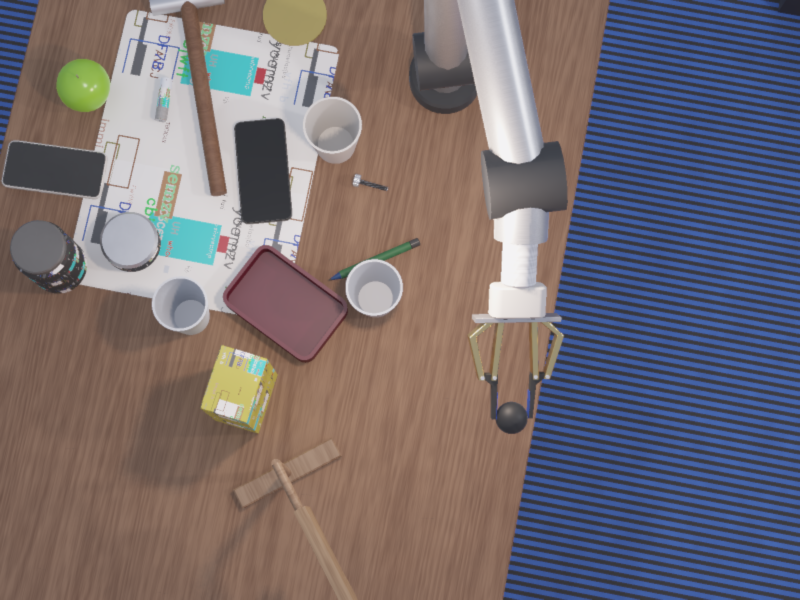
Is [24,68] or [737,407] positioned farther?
[737,407]

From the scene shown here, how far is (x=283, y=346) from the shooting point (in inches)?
84.74

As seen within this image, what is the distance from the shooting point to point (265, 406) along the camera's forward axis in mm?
2145

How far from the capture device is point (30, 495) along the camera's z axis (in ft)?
7.038

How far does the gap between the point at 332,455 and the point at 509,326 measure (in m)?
0.320

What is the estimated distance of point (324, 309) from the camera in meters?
2.187

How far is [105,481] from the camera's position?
2.148 m

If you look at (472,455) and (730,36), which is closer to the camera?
(472,455)

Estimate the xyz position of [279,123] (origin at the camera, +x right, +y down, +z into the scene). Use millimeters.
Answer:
(-180, -264, 2233)

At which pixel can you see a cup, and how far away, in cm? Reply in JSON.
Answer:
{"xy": [374, 288], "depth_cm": 219.3}

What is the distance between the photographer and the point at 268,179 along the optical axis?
2.217 m

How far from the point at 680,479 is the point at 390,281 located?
1.069 meters

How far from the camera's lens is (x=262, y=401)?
2096 millimetres

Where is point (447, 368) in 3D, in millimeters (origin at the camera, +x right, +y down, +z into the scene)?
(69, 100, 2175)

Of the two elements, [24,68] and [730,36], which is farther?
[730,36]

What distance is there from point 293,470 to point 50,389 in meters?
0.376

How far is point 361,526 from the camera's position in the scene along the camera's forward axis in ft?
7.003

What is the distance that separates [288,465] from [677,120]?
1.367 m

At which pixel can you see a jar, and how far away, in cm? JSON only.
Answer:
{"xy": [48, 256], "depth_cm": 206.3}
